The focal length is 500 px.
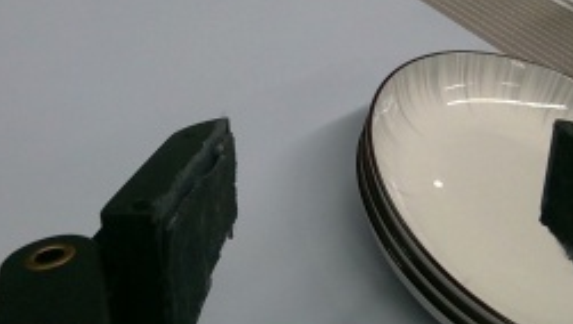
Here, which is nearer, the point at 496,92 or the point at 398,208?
the point at 398,208

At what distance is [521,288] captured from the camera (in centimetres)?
20.7

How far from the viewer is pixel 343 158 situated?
271mm

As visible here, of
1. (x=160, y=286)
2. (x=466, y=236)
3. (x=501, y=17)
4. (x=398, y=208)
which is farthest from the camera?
(x=501, y=17)

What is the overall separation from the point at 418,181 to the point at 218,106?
0.120 meters

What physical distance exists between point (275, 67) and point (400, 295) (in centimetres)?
16.5

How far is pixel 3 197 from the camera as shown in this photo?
227 mm

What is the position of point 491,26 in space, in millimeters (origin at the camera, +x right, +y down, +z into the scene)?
(177, -117, 402)

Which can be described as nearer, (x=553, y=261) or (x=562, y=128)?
(x=562, y=128)

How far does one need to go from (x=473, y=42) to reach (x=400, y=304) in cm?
24.8

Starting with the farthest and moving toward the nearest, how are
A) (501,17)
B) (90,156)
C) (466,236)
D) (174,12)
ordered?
1. (501,17)
2. (174,12)
3. (90,156)
4. (466,236)

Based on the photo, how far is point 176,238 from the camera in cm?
7.5

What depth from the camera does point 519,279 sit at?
211 millimetres

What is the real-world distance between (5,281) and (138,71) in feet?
0.795

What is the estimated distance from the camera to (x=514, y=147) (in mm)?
272

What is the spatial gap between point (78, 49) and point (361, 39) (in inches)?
7.29

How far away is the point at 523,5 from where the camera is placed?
441 millimetres

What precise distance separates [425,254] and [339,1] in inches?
10.64

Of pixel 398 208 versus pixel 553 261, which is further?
pixel 553 261

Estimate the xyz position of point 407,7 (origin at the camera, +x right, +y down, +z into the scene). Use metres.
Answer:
(0.102, -0.130, 0.401)

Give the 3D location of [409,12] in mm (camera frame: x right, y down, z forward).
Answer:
(103, -124, 395)

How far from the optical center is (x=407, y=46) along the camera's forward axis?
35.8 centimetres

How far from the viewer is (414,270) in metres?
0.183
